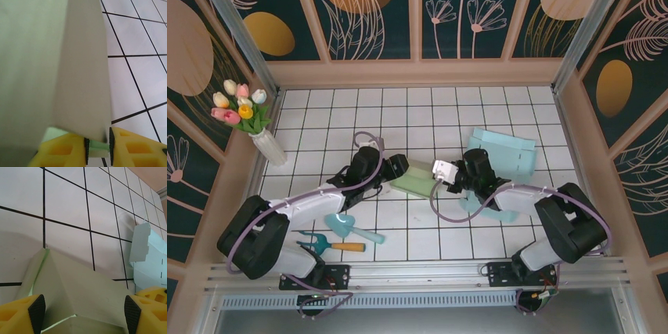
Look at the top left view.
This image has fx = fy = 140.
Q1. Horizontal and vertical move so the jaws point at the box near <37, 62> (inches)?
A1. Roughly 2.3 in left and 1.3 in up.

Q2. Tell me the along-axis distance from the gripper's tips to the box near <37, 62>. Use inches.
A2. 2.3 in from the fingertips.

